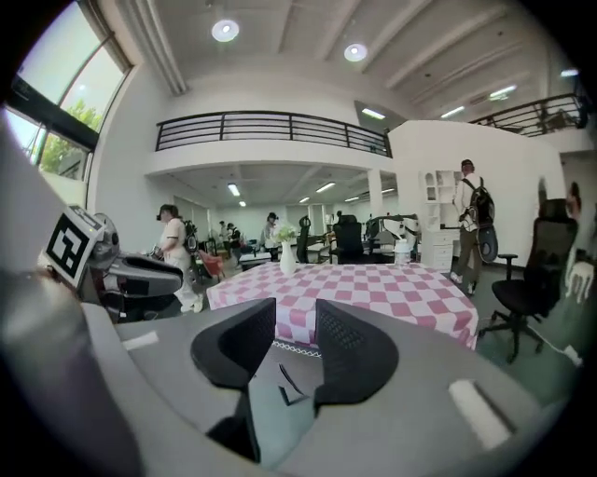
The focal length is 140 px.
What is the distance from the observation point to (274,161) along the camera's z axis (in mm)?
2576

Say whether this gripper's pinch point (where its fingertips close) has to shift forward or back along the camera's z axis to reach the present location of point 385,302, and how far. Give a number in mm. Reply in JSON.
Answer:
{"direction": "forward", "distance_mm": 328}

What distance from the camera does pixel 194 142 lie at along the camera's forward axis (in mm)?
2240

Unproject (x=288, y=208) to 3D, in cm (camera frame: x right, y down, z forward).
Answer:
(-36.3, -108.3, 603.2)

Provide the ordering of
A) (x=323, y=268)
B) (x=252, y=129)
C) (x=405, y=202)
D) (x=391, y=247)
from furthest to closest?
(x=405, y=202)
(x=252, y=129)
(x=391, y=247)
(x=323, y=268)

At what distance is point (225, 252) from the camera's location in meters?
4.906

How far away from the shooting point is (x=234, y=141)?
2.293 metres

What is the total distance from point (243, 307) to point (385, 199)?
575.5cm

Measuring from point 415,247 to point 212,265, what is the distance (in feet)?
16.532

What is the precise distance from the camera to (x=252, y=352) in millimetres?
76

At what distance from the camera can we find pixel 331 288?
61.3 centimetres

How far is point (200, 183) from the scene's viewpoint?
3.554 metres

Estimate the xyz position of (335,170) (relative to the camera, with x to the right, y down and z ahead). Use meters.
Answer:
(1.084, -1.789, 3.707)

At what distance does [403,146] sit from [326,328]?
4493 millimetres

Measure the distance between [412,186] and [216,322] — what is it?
4.058 m

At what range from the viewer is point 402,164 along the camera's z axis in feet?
9.722

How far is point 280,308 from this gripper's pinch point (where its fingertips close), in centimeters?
45.2

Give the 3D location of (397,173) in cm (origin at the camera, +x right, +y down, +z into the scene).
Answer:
(276.8, -163.2, 320.4)

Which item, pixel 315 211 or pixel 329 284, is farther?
pixel 315 211

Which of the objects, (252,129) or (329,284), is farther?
(252,129)

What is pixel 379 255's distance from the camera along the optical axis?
224.2 centimetres

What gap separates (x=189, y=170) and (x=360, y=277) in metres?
4.052

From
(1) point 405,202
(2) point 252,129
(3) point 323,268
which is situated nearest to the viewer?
(3) point 323,268

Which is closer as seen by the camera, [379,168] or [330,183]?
[379,168]

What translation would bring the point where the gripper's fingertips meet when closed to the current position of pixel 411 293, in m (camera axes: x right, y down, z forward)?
(0.464, 0.187, 0.336)

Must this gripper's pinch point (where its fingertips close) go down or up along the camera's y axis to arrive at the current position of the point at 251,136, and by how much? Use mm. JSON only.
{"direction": "up", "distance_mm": 2161}

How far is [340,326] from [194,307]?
238.2 centimetres
